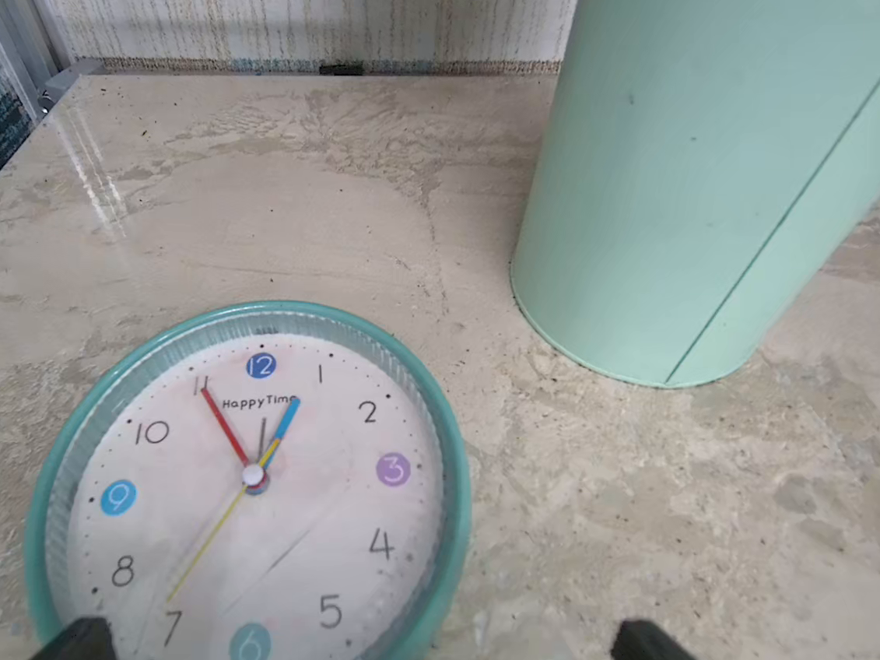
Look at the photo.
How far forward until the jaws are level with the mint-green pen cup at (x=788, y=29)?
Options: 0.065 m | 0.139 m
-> 0.065 m
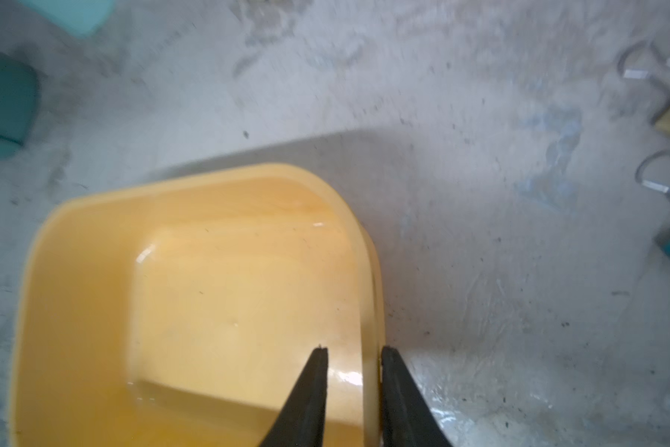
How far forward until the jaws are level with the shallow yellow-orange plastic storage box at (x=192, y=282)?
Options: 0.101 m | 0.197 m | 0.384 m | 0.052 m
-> 0.101 m
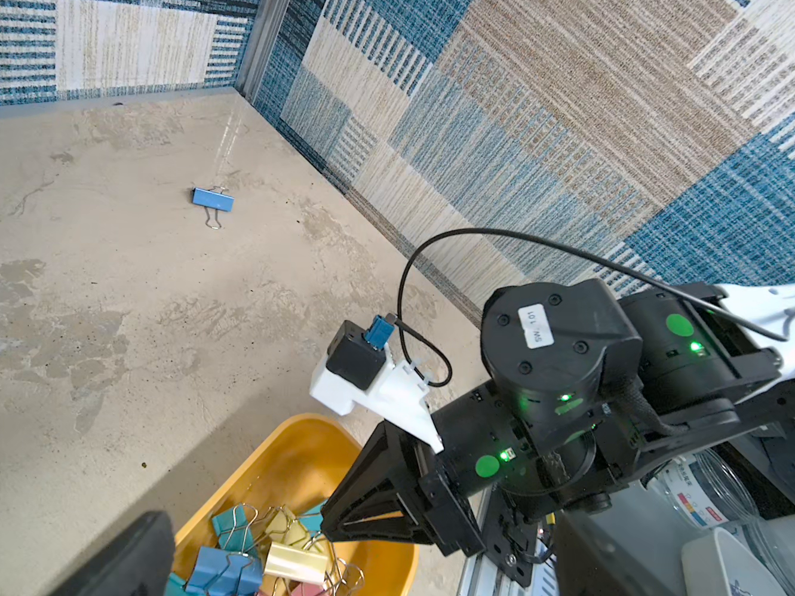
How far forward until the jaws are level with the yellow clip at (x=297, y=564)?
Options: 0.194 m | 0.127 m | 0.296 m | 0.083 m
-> 0.127 m
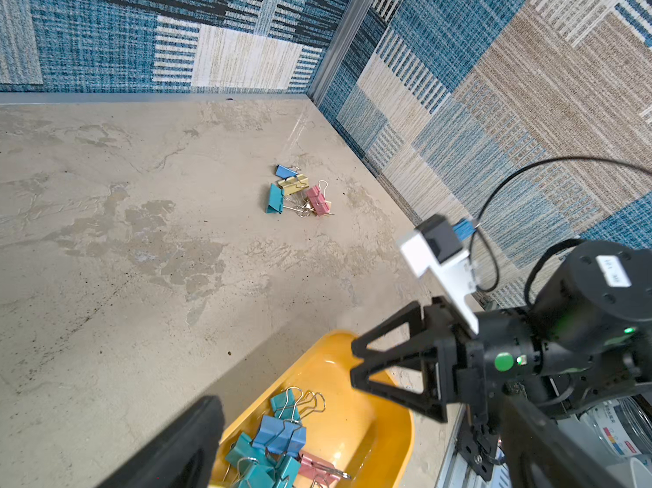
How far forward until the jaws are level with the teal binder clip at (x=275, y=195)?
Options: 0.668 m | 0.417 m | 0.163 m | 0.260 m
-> 0.417 m
